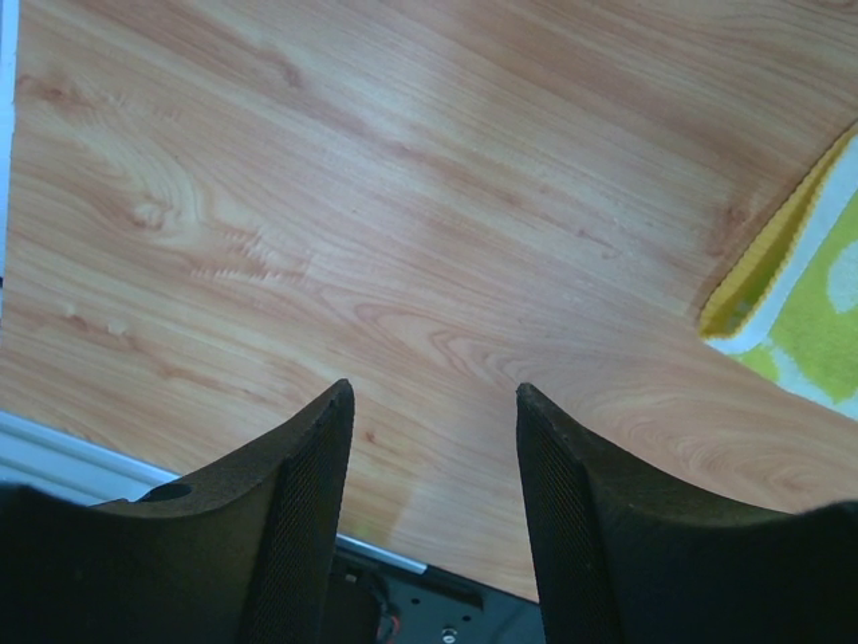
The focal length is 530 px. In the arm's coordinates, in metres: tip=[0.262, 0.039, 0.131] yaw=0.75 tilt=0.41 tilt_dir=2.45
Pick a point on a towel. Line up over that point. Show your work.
Towel: pixel (782, 314)
Spot straight below the gripper: (450, 259)
Offset right in the image ~ 0.161 m
Offset up in the image ~ -0.019 m
Image right, in the arm's axes = (cos(yaw), sin(yaw)) = (cos(0.75), sin(0.75)) = (0.732, 0.682)
Image up, in the arm's axes = (-sin(yaw), cos(yaw)) = (-0.682, 0.732)
Move = offset right * image right + offset up * image up = 0.161 * (0.732, 0.682) + (-0.019) * (-0.682, 0.732) = (0.131, 0.096) m
New position = tip + move = (0.262, 0.039) + (0.131, 0.096) = (0.393, 0.135) m
Length of the move = sqrt(0.131**2 + 0.096**2) = 0.162 m
Lined up already (within 0.02 m)? 0.162 >= 0.02, so no
